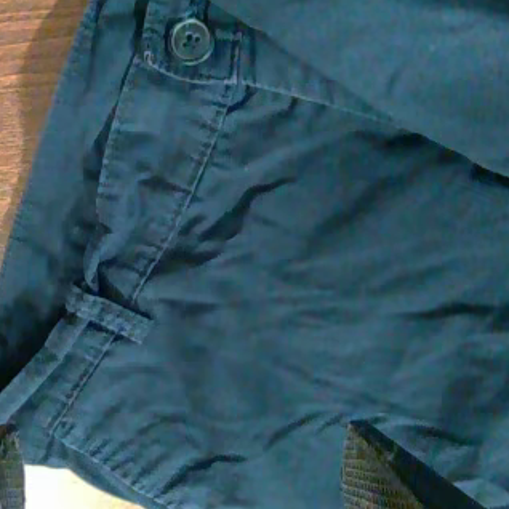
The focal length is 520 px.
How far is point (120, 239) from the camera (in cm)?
21.3
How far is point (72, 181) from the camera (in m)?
0.20
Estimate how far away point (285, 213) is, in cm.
21.4
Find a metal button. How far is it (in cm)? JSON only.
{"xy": [191, 42], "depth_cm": 17.8}
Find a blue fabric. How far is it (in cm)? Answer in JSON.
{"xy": [354, 223], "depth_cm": 21.8}
